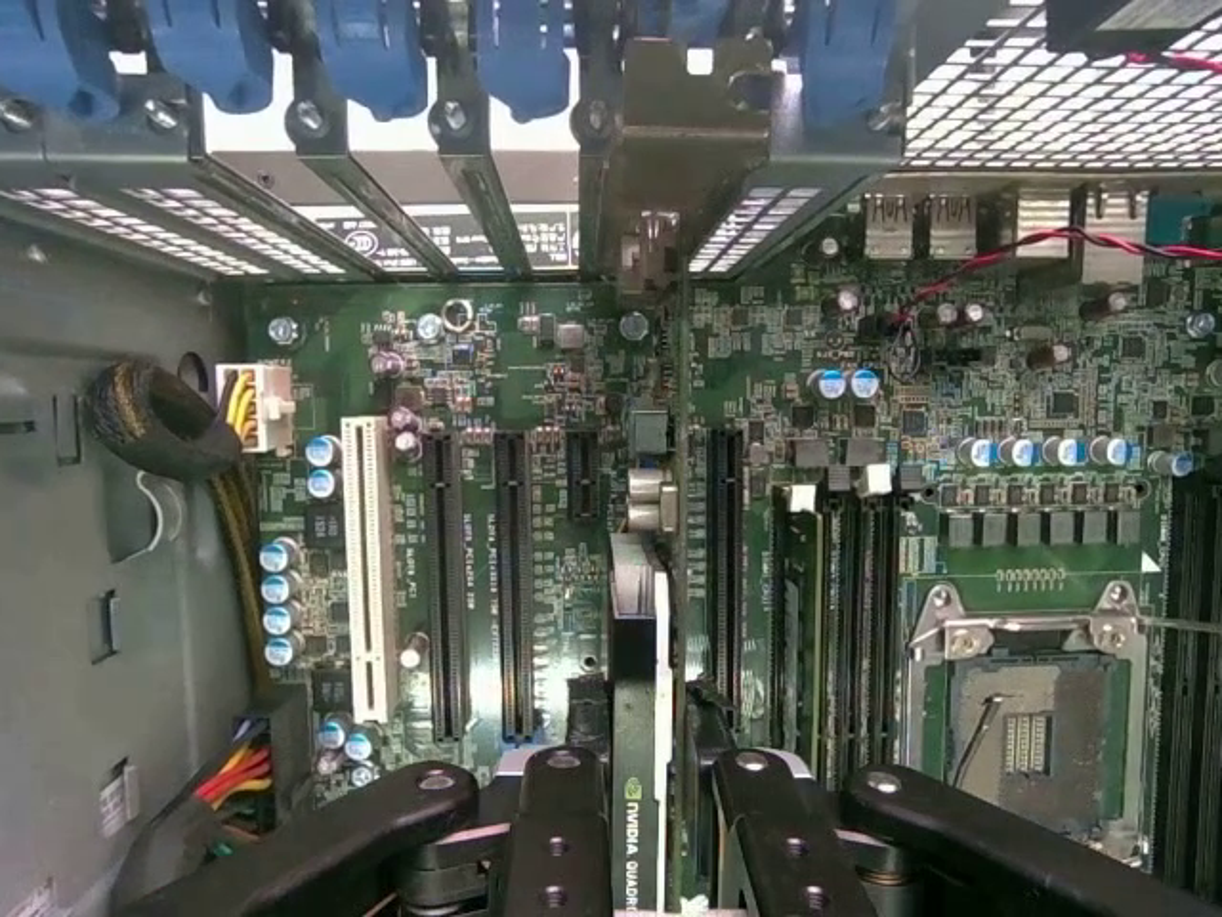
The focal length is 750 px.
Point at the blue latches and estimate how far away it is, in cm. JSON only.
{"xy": [371, 50], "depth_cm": 9.3}
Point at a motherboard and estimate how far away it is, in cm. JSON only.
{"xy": [919, 440], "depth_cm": 22.3}
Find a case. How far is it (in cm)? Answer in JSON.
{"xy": [94, 497], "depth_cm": 15.8}
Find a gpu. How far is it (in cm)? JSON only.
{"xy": [640, 705], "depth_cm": 12.8}
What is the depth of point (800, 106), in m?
0.106
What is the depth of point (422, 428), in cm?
21.8
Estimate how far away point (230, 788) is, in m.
0.185
